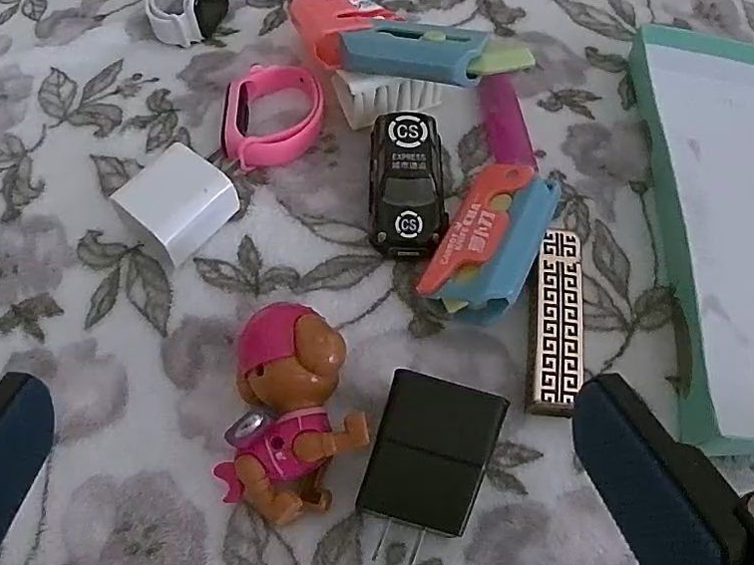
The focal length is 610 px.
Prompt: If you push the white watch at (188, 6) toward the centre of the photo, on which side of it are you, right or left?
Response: left

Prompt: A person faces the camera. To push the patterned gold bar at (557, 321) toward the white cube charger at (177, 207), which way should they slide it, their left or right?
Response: right

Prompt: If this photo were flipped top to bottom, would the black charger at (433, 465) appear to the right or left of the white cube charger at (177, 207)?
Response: right

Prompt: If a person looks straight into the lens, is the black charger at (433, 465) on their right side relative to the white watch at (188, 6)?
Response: no

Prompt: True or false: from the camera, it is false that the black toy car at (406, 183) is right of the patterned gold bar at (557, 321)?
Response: true

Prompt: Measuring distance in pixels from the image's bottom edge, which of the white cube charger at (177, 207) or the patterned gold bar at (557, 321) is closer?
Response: the patterned gold bar

